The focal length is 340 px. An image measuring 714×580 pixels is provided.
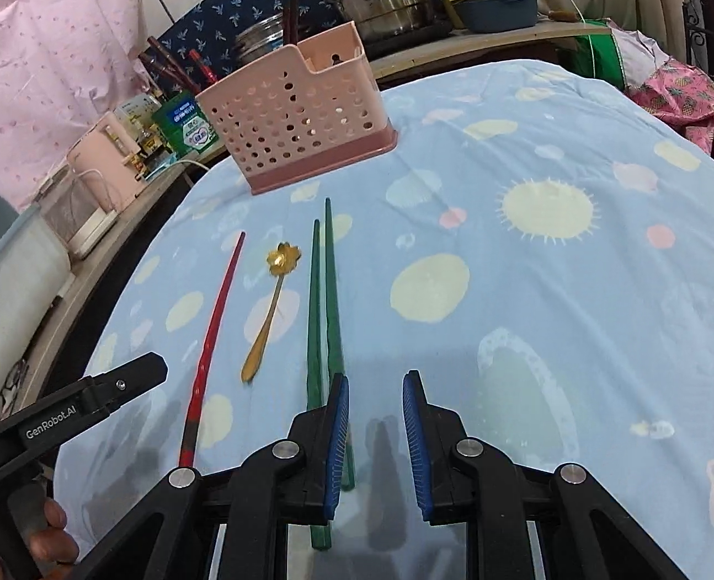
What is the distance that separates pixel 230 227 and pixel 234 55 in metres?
1.153

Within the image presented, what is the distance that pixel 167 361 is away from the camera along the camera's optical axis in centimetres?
24.4

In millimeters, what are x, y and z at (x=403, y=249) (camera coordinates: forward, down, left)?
(216, -26, -29)

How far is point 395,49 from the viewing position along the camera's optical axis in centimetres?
73.6

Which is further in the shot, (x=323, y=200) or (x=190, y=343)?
(x=323, y=200)

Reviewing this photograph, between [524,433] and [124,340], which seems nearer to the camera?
[524,433]

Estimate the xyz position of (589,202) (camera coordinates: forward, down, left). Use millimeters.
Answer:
(175, -57, -146)

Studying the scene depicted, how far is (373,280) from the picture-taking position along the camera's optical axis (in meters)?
0.208

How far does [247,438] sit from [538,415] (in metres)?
0.144

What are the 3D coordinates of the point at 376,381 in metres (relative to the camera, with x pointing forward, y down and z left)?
(0.160, 0.044, -0.009)

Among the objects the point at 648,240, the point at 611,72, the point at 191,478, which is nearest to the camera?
the point at 191,478

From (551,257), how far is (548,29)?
0.752 meters

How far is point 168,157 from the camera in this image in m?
0.856

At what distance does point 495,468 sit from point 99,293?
67.1cm

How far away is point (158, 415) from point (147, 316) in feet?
0.481

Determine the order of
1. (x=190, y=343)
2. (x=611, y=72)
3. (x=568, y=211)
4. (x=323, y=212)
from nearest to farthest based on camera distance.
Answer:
(x=568, y=211) < (x=190, y=343) < (x=323, y=212) < (x=611, y=72)

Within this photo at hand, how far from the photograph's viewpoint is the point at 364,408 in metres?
0.152

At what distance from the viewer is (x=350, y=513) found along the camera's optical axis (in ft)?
0.394

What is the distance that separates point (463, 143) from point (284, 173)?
0.651 ft

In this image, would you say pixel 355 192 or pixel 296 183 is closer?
pixel 355 192

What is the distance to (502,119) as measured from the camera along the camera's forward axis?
29.0cm

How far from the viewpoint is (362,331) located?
185 mm

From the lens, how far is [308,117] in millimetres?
317
